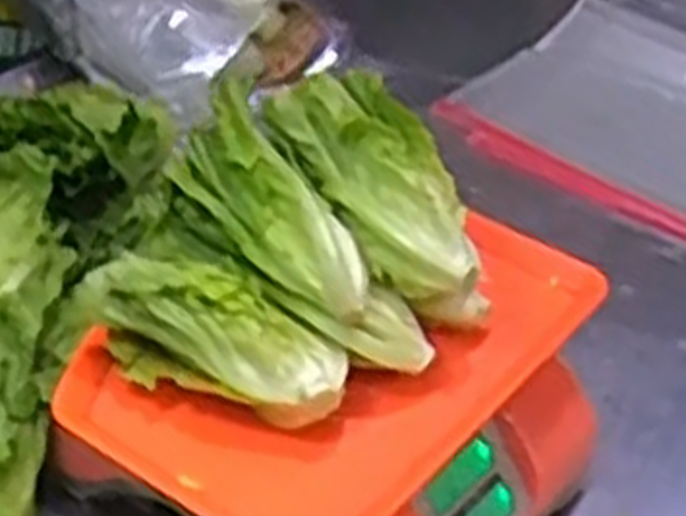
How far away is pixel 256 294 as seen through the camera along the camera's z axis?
76.5cm

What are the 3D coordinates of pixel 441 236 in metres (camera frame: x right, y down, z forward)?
(0.053, -0.012, 0.767)

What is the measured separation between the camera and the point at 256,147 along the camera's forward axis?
78.7 centimetres

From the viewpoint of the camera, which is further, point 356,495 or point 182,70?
point 182,70

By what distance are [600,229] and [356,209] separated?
1.209 feet

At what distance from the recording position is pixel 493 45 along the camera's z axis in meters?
1.59

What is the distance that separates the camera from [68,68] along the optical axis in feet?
3.85

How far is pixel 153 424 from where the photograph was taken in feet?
2.56

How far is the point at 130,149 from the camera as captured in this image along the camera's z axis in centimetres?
95.7

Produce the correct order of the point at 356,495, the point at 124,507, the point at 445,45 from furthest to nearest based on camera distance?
the point at 445,45 > the point at 124,507 > the point at 356,495

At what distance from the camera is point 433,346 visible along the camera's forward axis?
806 mm

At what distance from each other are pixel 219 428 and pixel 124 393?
5.8cm

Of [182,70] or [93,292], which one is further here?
[182,70]

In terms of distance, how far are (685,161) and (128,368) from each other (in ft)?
1.91

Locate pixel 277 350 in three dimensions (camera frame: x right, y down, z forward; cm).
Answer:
(-3.5, 4.9, 75.7)

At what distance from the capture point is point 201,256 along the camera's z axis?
79.3 centimetres

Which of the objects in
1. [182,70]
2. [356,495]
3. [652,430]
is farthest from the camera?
[182,70]

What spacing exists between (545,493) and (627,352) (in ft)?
0.53

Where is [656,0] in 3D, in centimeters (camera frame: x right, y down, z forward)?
(28.9, -23.7, 129.2)

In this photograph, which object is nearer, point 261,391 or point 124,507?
point 261,391

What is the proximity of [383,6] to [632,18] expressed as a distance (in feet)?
1.23

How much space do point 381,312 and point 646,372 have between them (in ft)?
0.88

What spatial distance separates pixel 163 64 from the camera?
1156mm
